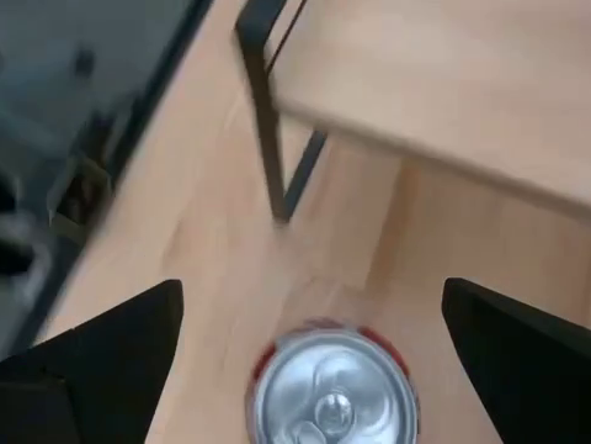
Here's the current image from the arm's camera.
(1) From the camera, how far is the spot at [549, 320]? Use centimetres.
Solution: Maybe 7.9 cm.
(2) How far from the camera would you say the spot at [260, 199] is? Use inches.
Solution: It's roughly 11.4 in from the lens.
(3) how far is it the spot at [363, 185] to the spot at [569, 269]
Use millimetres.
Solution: 145 mm or so.
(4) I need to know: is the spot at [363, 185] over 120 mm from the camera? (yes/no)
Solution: Yes.
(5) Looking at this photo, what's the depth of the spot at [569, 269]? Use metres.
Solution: It's 0.267 m away.
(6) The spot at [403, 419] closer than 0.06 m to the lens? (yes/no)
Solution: No.
